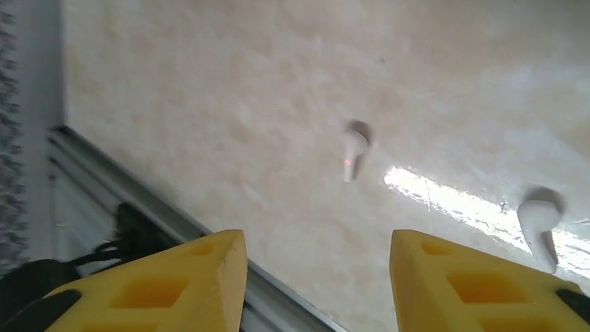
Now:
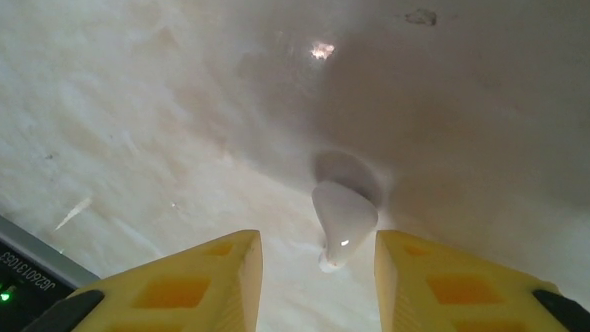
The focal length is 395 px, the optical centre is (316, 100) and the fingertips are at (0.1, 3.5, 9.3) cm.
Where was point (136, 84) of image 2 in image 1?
[275, 99]
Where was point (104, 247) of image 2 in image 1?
[230, 209]
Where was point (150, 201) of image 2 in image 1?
[266, 166]
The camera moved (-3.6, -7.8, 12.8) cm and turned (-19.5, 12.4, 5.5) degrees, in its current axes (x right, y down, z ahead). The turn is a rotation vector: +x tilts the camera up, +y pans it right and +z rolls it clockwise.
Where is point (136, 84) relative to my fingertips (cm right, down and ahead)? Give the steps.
Same point in image 1: (275, 99)
Lens distortion: small
Corrected for the turn = (275, 99) rotated by (19.5, -12.4, -5.5) degrees = (172, -36)
Parallax in y = -36 − 84 = -120 px
Pixels from centre = -36 − 100 = -136 px
Depth = (focal length × move down − pixels from centre × move ahead) / parallax = (395 × (-7.8) − (-136) × 12.8) / (-120) = (-3081 − (-1740.8)) / (-120) = -1340.2 / (-120) = 11.2 cm
Right of the camera = (x − centre x) × depth / focal length = (136 − 316) × 11.2 / 395 = -5.1 cm
Down from the camera = (y − centre y) × depth / focal length = (84 − 100) × 11.2 / 395 = -0.5 cm
Offset = (right, down, depth) − fingertips = (-5.1, -0.5, 11.2) − (0.1, 3.5, 9.3) = (-5.2, -4.0, 1.9) cm
If I closed now, would that point be between the fingertips? no
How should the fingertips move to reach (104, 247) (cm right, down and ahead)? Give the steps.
Same point in image 1: (230, 209)
Lens distortion: small
Corrected for the turn = (230, 209) rotated by (19.5, -12.4, -5.5) degrees = (144, 86)
Parallax in y = 86 − 247 = -161 px
Pixels from centre = 86 − 100 = -14 px
Depth = (focal length × move down − pixels from centre × move ahead) / parallax = (395 × (-7.8) − (-14) × 12.8) / (-161) = (-3081 − (-179.2)) / (-161) = -2901.8 / (-161) = 18.0 cm
Right of the camera ≈ -9.8 cm
Down from the camera ≈ 6.8 cm
Offset = (right, down, depth) − fingertips = (-9.8, 6.8, 18.0) − (0.1, 3.5, 9.3) = (-9.9, 3.3, 8.7) cm
If I closed now, would that point be between the fingertips? no
